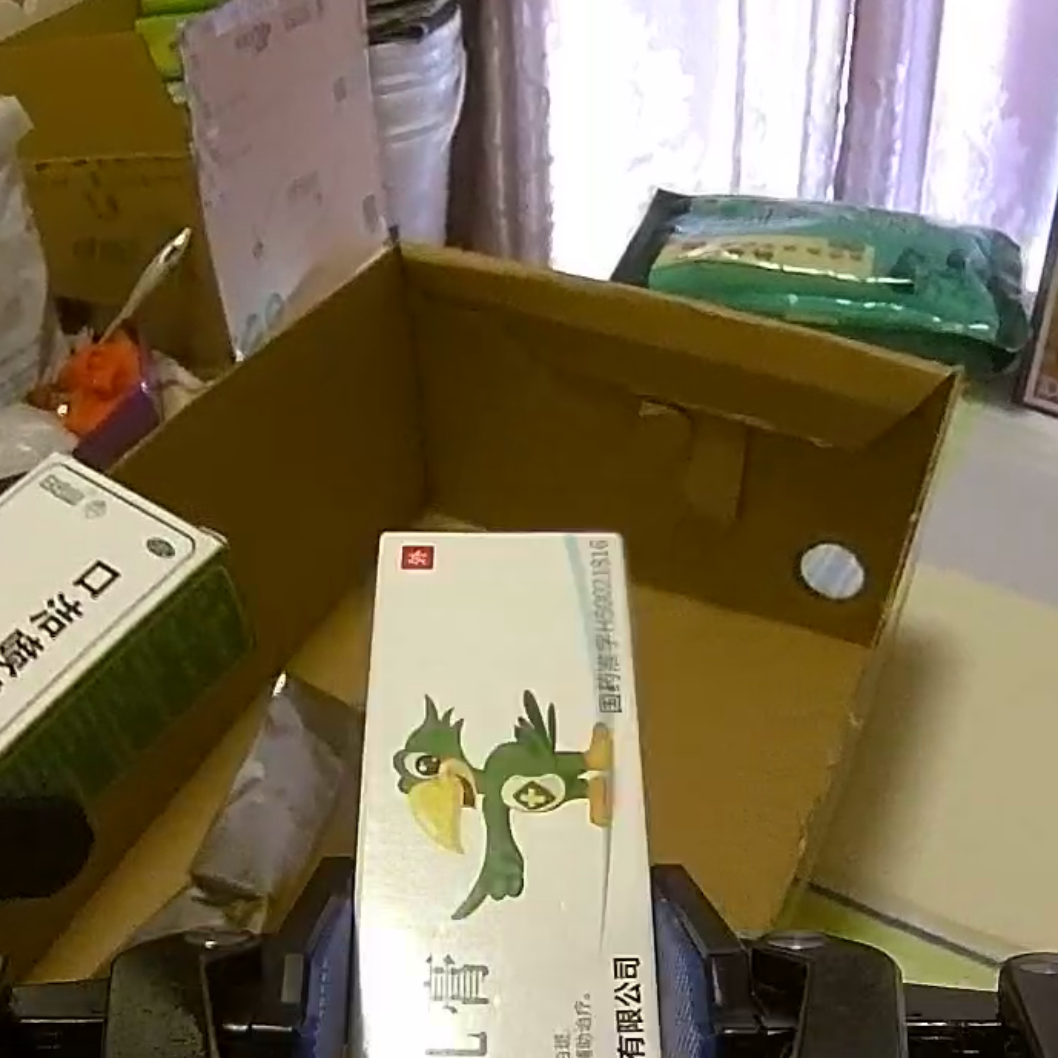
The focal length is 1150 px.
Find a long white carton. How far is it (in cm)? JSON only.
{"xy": [507, 969], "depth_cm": 12.5}
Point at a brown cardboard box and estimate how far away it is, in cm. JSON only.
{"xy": [456, 386], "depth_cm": 44.4}
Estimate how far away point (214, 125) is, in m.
1.026
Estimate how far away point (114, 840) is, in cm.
36.7
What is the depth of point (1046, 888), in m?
0.353
